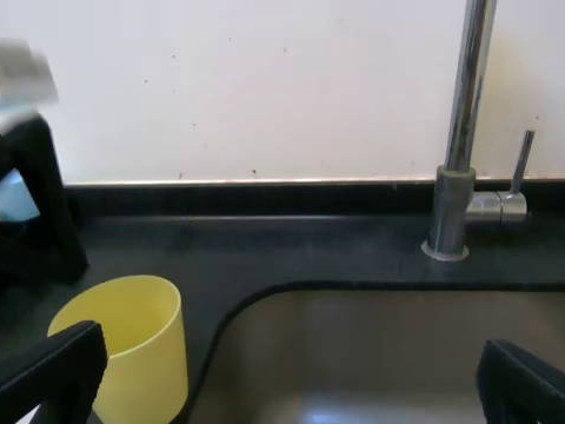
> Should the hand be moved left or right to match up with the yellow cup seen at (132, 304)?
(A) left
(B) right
A
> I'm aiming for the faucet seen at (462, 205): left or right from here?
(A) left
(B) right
B
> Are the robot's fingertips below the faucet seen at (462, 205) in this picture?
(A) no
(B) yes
B
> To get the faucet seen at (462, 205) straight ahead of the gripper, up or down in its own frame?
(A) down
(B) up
A
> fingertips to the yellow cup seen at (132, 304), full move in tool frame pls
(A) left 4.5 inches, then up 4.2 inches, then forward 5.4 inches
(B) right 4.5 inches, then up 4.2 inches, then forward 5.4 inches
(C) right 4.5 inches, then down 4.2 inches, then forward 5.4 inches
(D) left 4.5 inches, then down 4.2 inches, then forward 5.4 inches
D
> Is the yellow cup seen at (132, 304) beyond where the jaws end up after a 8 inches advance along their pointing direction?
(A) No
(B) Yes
A
